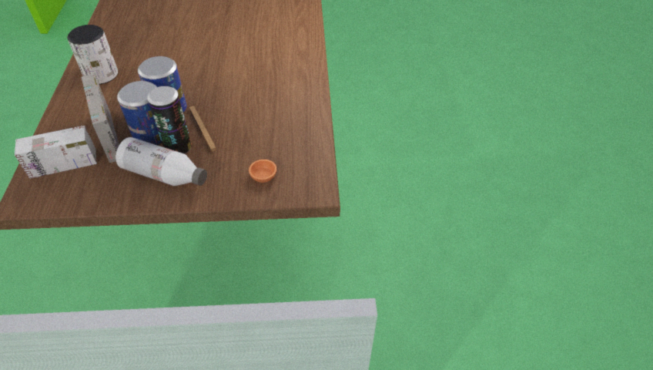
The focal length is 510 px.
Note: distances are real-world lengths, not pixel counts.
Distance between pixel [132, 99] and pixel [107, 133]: 77 millimetres
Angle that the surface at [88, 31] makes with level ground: 0°
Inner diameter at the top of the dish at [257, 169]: 45 millimetres
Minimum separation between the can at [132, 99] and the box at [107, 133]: 28 millimetres
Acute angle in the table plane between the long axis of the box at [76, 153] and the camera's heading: 71°
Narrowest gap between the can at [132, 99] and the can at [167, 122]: 7 millimetres
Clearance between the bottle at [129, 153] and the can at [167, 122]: 14 millimetres
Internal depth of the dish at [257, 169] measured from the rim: 14 millimetres
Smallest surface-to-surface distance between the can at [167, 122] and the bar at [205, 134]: 29 millimetres
